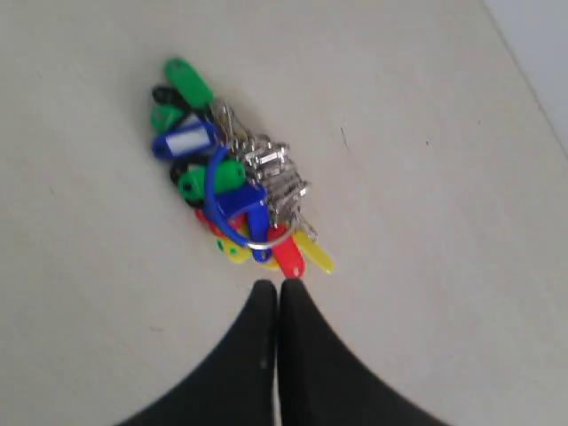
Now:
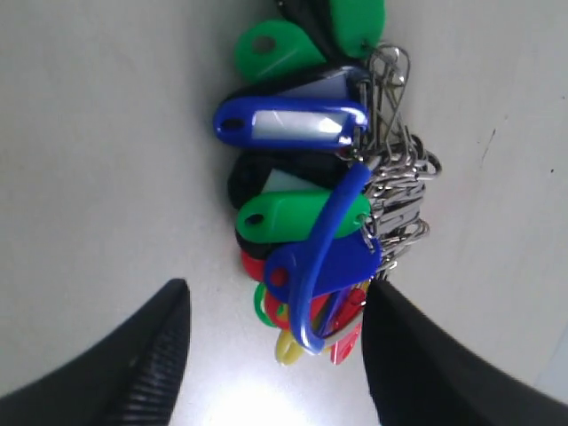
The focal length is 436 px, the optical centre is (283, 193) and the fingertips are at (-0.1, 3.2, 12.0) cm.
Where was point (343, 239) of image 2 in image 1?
[239, 187]
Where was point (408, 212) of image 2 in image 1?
[288, 175]
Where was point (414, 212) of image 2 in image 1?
[295, 176]
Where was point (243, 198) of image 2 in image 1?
[179, 180]
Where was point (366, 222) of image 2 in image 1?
[250, 177]
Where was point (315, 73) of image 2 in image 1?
[183, 118]
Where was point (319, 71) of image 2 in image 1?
[184, 116]
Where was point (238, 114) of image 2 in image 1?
[160, 144]
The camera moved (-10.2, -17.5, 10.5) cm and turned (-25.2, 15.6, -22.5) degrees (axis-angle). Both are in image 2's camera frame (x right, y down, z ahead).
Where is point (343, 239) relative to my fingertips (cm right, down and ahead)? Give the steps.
Same point in image 1: (239, 187)
Lens distortion: small
With the camera's turn undone = (239, 187) rotated by (25.2, -15.6, 22.5) degrees = (150, -71)
Shift in y = -71 - 239 = -310 px
Pixels from centre = -71 - 193 = -264 px
Depth = (focal length * move down - pixels from centre * move ahead) / shift = (436 * (-17.5) - (-264) * 10.5) / (-310) = (-7630 - (-2772)) / (-310) = -4858 / (-310) = 15.7 cm
Right of the camera = (x - centre x) * depth / focal length = (343 - 283) * 15.7 / 436 = 2.2 cm
Down from the camera = (y - centre y) * depth / focal length = (239 - 193) * 15.7 / 436 = 1.7 cm
From the fingertips = (right, down, depth) - fingertips = (2.2, 1.7, 15.7) - (-0.1, 3.2, 12.0) = (2.3, -1.5, 3.7) cm
Would the fingertips close on that exact spot? no
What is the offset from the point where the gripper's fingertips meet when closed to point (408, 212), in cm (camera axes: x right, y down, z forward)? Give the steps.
Same point in image 1: (288, 175)
Lens distortion: small
With the camera's turn undone = (288, 175) rotated by (25.2, -15.6, 22.5) degrees = (211, -56)
Shift in y = -56 - 212 = -268 px
Pixels from centre = -56 - 193 = -249 px
Depth = (focal length * move down - pixels from centre * move ahead) / shift = (436 * (-17.5) - (-249) * 10.5) / (-268) = (-7630 - (-2614.5)) / (-268) = -5015.5 / (-268) = 18.7 cm
Right of the camera = (x - centre x) * depth / focal length = (408 - 283) * 18.7 / 436 = 5.4 cm
Down from the camera = (y - centre y) * depth / focal length = (212 - 193) * 18.7 / 436 = 0.8 cm
From the fingertips = (right, down, depth) - fingertips = (5.4, 0.8, 18.7) - (-0.1, 3.2, 12.0) = (5.5, -2.4, 6.7) cm
Would the fingertips close on that exact spot? no
